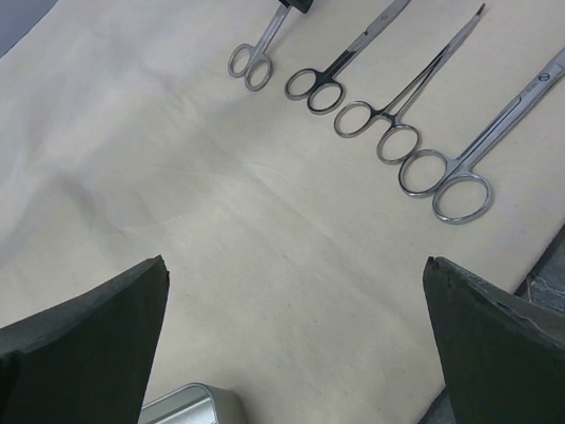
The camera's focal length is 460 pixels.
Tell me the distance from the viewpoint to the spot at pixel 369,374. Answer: 8.6 in
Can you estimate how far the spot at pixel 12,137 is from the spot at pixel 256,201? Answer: 12.3 in
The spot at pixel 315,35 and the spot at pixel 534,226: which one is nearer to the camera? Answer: the spot at pixel 534,226
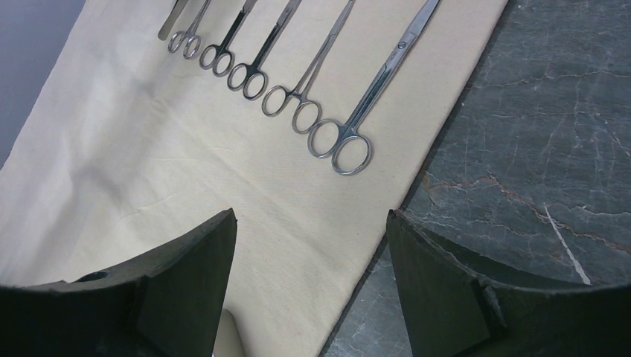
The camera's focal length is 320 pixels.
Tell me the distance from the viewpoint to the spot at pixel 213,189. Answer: 11.3 in
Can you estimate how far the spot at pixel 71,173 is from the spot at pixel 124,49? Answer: 7.0 in
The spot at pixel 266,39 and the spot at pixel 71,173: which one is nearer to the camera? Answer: the spot at pixel 266,39
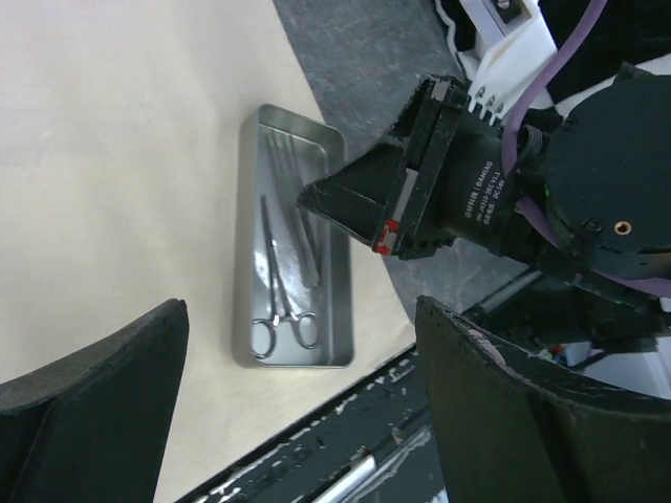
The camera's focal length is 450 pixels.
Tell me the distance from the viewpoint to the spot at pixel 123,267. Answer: 11.0 in
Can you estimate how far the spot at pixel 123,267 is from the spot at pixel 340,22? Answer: 13.8 in
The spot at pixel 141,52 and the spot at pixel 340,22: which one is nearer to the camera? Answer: the spot at pixel 141,52
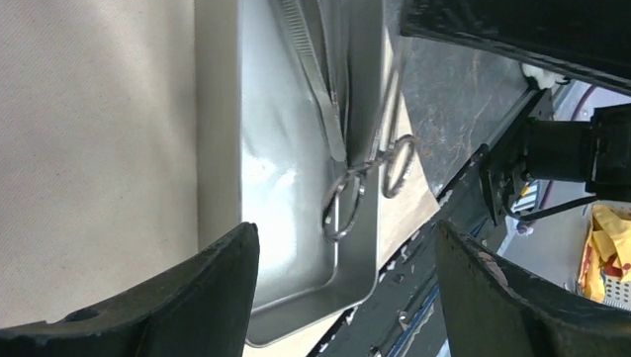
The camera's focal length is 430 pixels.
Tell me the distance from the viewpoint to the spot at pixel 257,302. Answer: 8.1 in
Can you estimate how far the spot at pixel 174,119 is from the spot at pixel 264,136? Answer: 1.7 in
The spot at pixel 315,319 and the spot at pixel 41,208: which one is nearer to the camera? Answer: the spot at pixel 41,208
